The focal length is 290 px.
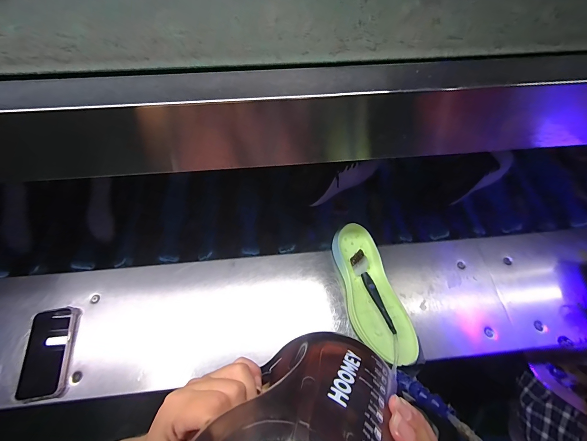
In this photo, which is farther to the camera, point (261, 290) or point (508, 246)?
point (508, 246)

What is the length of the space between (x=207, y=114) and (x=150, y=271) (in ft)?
1.20

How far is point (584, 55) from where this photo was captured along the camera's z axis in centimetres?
30.4

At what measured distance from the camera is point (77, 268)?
2.132 feet

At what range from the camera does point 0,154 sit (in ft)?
1.51

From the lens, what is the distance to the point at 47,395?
1.632 ft

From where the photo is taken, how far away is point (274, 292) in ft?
1.96

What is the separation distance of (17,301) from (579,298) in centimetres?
117.0

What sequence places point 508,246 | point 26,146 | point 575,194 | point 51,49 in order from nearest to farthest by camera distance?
point 51,49
point 26,146
point 508,246
point 575,194

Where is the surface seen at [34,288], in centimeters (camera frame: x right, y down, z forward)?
(-54.4, 14.2, 59.8)

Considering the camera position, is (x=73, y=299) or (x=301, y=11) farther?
(x=73, y=299)

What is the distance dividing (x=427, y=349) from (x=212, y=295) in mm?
437

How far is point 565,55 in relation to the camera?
1.007ft

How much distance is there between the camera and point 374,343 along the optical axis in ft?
1.77

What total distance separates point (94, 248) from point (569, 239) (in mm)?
1108

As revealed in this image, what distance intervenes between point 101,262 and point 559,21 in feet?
2.96

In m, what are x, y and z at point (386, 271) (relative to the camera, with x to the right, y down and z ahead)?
(0.198, 0.110, 0.611)

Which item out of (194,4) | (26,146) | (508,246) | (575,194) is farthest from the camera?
(575,194)

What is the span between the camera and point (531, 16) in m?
0.34

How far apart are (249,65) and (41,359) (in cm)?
63.0

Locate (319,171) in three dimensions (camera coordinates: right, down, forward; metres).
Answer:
(0.062, -0.117, 0.678)

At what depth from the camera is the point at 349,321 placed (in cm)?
56.6

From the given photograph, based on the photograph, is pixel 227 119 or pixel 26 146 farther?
pixel 227 119
